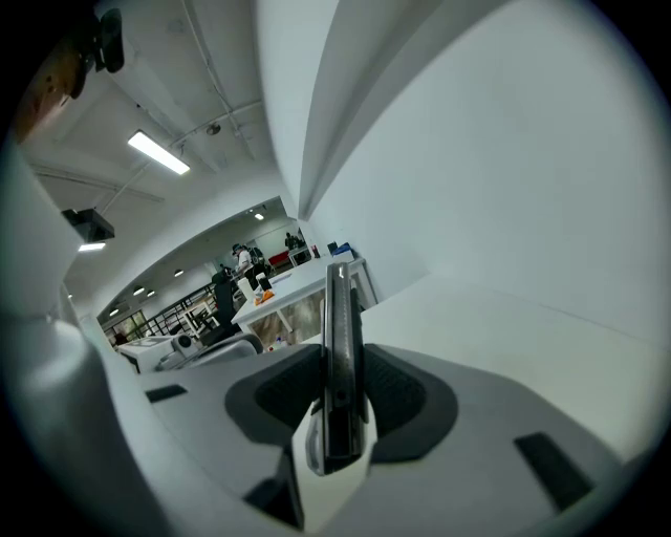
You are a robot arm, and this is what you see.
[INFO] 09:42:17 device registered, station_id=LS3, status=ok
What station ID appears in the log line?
The station ID is LS3.

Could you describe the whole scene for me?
A fisheye view looks past a dark, narrow gripper over a pale grey surface beside a plain white wall. Further back is a bright, open indoor space with a white table holding a few items and some people near it. Lights and pipes run along the white ceiling.

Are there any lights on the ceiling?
Yes, several bright lights are on the ceiling.

Pick the nearer of the point at x=452, y=228 and the point at x=342, y=358.
the point at x=342, y=358

Of the point at x=413, y=179 and the point at x=276, y=252, which has the smaller depth?
the point at x=413, y=179

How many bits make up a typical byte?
Eight bits

What's the camera's distance to the point at x=275, y=209, in cm?
about 494.5 centimeters

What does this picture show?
It shows a wide-angle view from a gripper camera in a white-walled workspace, with a table and people in the background.

